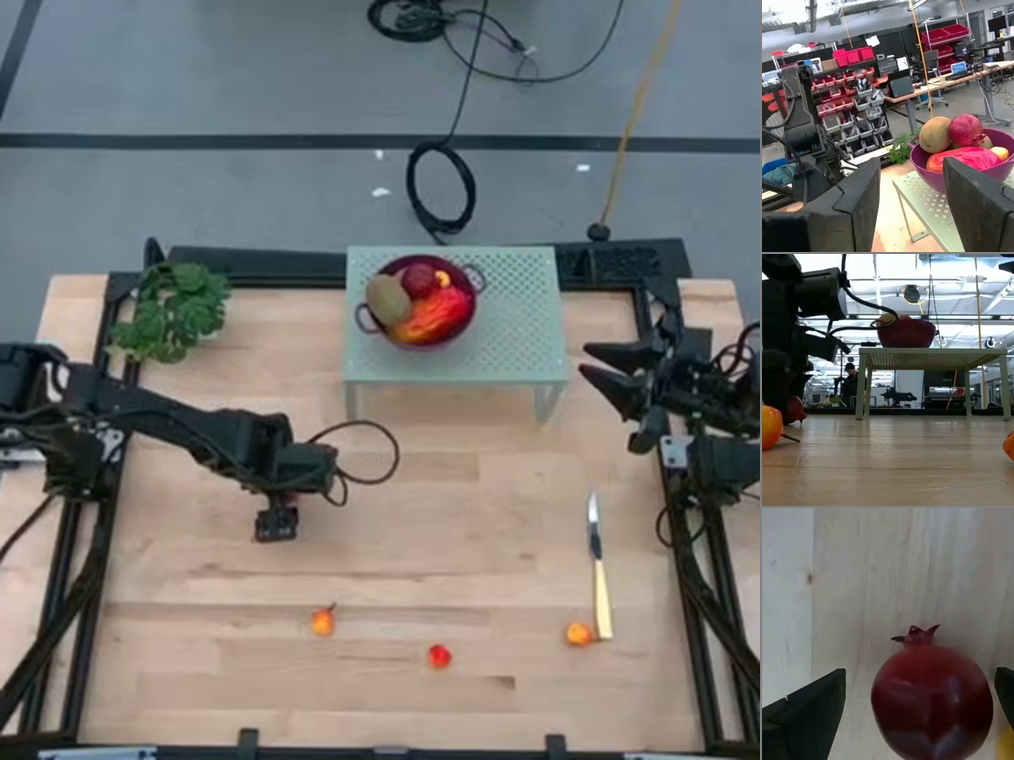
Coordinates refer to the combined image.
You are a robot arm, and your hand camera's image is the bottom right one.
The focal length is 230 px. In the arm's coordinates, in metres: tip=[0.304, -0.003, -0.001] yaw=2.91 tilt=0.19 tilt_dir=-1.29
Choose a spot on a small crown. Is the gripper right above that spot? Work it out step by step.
Small crown: pixel (916, 637)
Where the gripper would land: (919, 675)
Gap right in the image ≈ -0.003 m
Gap up in the image ≈ 0.020 m
Image right, in the arm's axes = (cos(yaw), sin(yaw)) = (cos(2.91), sin(2.91)) = (-0.973, 0.230)
Image up, in the arm's axes = (-sin(yaw), cos(yaw)) = (-0.230, -0.973)
Move = gap right * image right + gap up * image up = -0.003 * (-0.973, 0.230) + 0.020 * (-0.230, -0.973) = (-0.002, -0.020) m
Target = tip + move = (0.304, -0.003) + (-0.002, -0.020) = (0.302, -0.023) m
Distance to move = sqrt((-0.002)^2 + (-0.020)^2) = 0.02010 m
Lined up (within 0.02 m)? 0.02010 >= 0.02, so no
